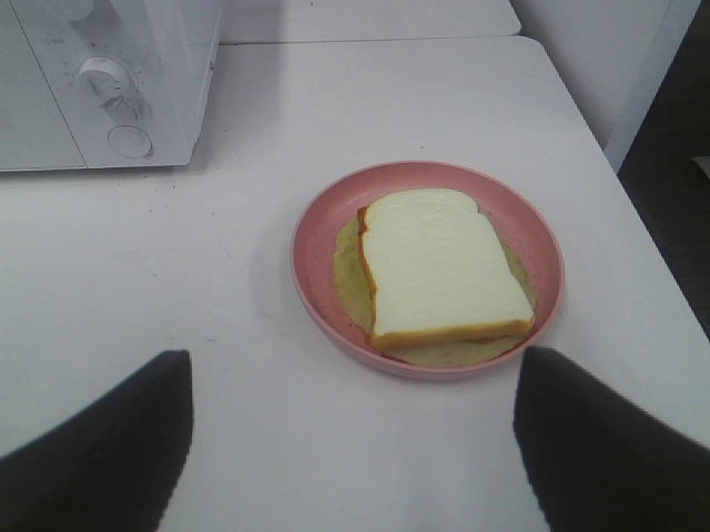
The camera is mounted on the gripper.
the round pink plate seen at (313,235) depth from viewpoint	451 millimetres
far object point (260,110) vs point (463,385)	Point (260,110)
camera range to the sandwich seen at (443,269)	388 millimetres
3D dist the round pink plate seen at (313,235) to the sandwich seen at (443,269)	117 millimetres
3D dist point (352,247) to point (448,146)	183 millimetres
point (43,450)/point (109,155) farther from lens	Point (109,155)
